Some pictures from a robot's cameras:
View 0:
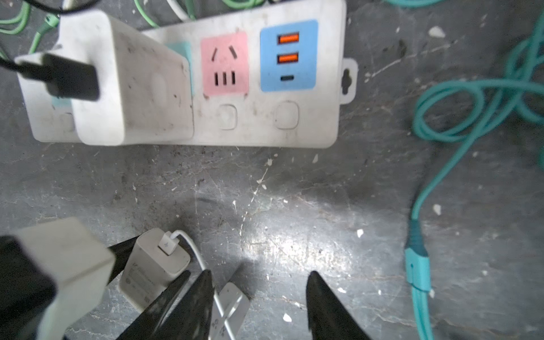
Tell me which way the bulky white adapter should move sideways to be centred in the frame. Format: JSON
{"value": "right"}
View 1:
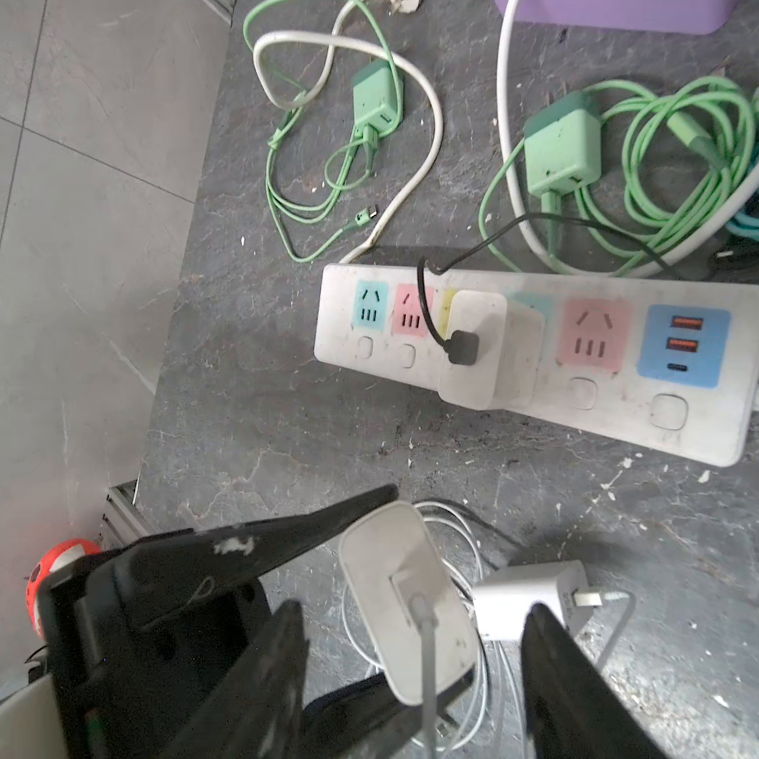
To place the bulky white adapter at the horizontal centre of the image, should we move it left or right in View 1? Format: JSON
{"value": "left"}
